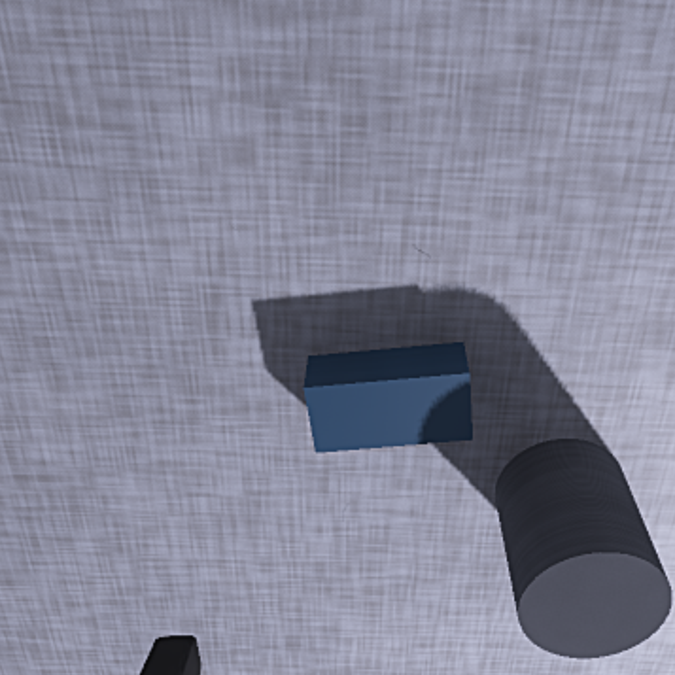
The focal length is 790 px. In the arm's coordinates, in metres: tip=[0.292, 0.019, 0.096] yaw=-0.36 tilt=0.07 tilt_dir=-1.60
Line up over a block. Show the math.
Block: pixel (388, 398)
Going straight down, the gripper lands at: (425, 250)
Error right in the image ≈ -0.014 m
Error up in the image ≈ -0.045 m
Image right, in the arm's axes = (cos(yaw), sin(yaw)) = (cos(-0.36), sin(-0.36)) = (0.936, -0.352)
Image up, in the arm's axes = (-sin(yaw), cos(yaw)) = (0.352, 0.936)
Move = error right · image right + error up · image up = -0.014 · (0.936, -0.352) + (-0.045) · (0.352, 0.936) = (-0.029, -0.037) m
Goal = tip + move = (0.292, 0.019) + (-0.029, -0.037) = (0.263, -0.018) m
Length of the move = √((-0.029)² + (-0.037)²) = 0.047 m
Lined up before the move (within 0.02 m)? 0.047 ≥ 0.02, so no
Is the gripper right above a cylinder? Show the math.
Cylinder: pixel (579, 551)
Going straight down, the gripper lands at: (425, 250)
Error right in the image ≈ 0.046 m
Error up in the image ≈ -0.081 m
Image right, in the arm's axes = (cos(yaw), sin(yaw)) = (cos(-0.36), sin(-0.36)) = (0.936, -0.352)
Image up, in the arm's axes = (-sin(yaw), cos(yaw)) = (0.352, 0.936)
Move = error right · image right + error up · image up = 0.046 · (0.936, -0.352) + (-0.081) · (0.352, 0.936) = (0.015, -0.092) m
Goal = tip + move = (0.292, 0.019) + (0.015, -0.092) = (0.307, -0.073) m
Length of the move = √(0.015² + (-0.092)²) = 0.093 m
Lined up (within 0.02 m)? 0.093 ≥ 0.02, so no
